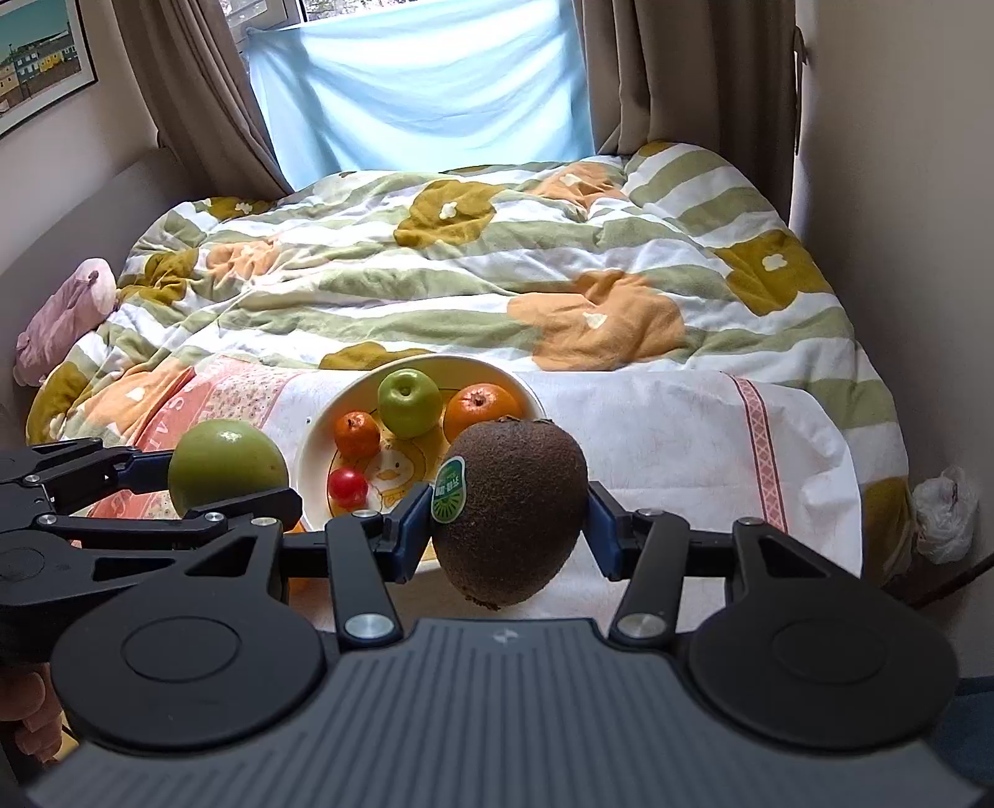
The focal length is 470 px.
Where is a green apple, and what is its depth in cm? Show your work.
Position in the image: (409, 396)
Edge pixels: (397, 370), (421, 434)
Apparent span = √((421 - 397)² + (434 - 370)²) = 68 px
Real span ≈ 5.2 cm
Depth = focal length × real span / apparent span = 470 × 5.2 / 68 = 35.9 cm
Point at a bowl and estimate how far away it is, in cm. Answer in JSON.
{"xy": [402, 464], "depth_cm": 35.7}
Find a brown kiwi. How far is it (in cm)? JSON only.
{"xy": [515, 528], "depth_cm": 11.4}
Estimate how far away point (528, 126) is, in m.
1.33
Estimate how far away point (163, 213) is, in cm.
122.7
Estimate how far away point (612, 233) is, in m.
0.82
